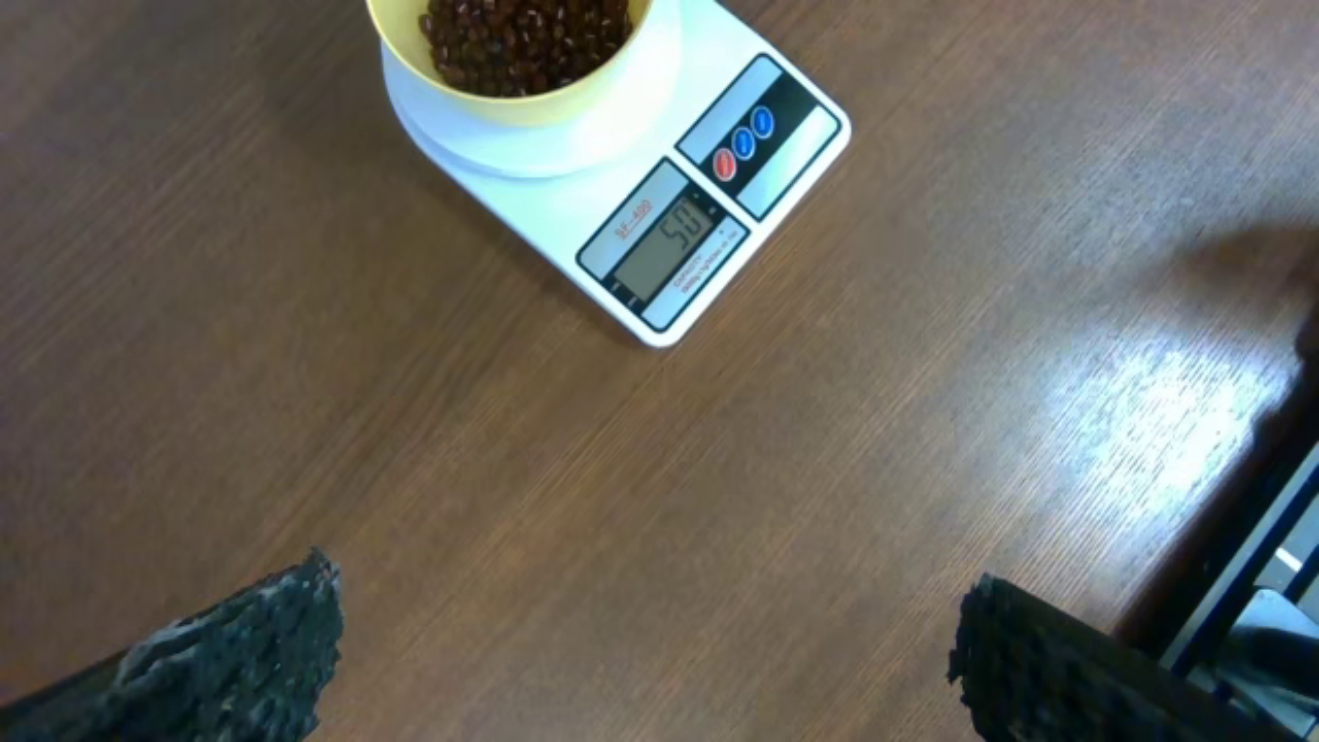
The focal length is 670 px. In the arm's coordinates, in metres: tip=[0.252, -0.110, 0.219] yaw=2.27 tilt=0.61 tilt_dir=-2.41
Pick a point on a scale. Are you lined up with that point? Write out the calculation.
Scale: at (648, 192)
Where the gripper would land if lowered straight down: (665, 515)
Error right in the image ≈ -0.010 m
Error up in the image ≈ 0.152 m
Image right, in the arm's axes = (cos(yaw), sin(yaw)) = (cos(2.27), sin(2.27)) = (-0.644, 0.765)
Image up, in the arm's axes = (-sin(yaw), cos(yaw)) = (-0.765, -0.644)
Move = error right * image right + error up * image up = -0.010 * (-0.644, 0.765) + 0.152 * (-0.765, -0.644) = (-0.110, -0.106) m
Target = tip + move = (0.252, -0.110) + (-0.110, -0.106) = (0.142, -0.216) m
Length of the move = sqrt((-0.110)^2 + (-0.106)^2) = 0.153 m
Lined up (within 0.02 m)? 0.153 >= 0.02, so no
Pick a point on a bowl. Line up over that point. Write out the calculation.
Bowl: at (543, 110)
Where the gripper would land if lowered straight down: (665, 515)
Error right in the image ≈ -0.052 m
Error up in the image ≈ 0.167 m
Image right, in the arm's axes = (cos(yaw), sin(yaw)) = (cos(2.27), sin(2.27)) = (-0.644, 0.765)
Image up, in the arm's axes = (-sin(yaw), cos(yaw)) = (-0.765, -0.644)
Move = error right * image right + error up * image up = -0.052 * (-0.644, 0.765) + 0.167 * (-0.765, -0.644) = (-0.094, -0.147) m
Target = tip + move = (0.252, -0.110) + (-0.094, -0.147) = (0.158, -0.257) m
Length of the move = sqrt((-0.094)^2 + (-0.147)^2) = 0.174 m
Lined up to begin with (within 0.02 m)? 0.174 >= 0.02, so no
